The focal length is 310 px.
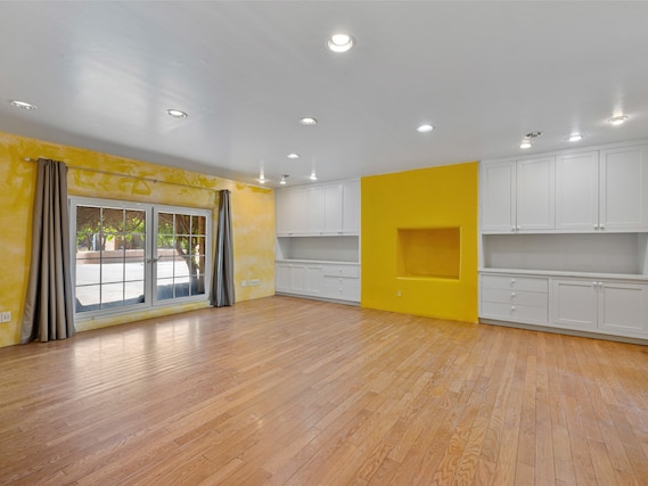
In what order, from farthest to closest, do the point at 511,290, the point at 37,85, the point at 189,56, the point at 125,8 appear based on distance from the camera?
1. the point at 511,290
2. the point at 37,85
3. the point at 189,56
4. the point at 125,8

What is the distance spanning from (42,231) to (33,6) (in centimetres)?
315

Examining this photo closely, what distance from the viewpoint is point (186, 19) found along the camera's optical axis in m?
1.75

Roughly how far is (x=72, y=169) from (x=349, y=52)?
4.20 meters

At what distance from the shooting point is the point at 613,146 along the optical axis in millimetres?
3684

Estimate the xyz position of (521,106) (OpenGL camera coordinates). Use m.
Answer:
(1.78, 1.23, -2.72)

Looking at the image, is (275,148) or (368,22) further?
(275,148)

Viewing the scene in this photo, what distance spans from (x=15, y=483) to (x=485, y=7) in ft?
11.3

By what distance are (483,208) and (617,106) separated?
208cm

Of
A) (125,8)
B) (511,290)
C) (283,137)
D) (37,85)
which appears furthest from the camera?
(511,290)

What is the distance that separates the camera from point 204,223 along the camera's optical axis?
235 inches

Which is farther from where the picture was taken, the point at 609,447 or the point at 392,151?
the point at 392,151

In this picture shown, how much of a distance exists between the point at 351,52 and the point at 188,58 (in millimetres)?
1086

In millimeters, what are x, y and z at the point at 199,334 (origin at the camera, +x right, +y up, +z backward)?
(-1665, -1229, -4248)

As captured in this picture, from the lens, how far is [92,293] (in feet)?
14.8

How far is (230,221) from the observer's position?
241 inches

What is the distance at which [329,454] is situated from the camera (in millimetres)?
1796

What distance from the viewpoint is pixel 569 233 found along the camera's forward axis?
4186 mm

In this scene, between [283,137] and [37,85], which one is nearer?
[37,85]

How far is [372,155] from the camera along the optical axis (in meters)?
4.42

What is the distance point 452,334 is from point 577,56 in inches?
128

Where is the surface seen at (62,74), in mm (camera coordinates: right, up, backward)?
(-1911, 1232, -2352)

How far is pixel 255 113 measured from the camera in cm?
299
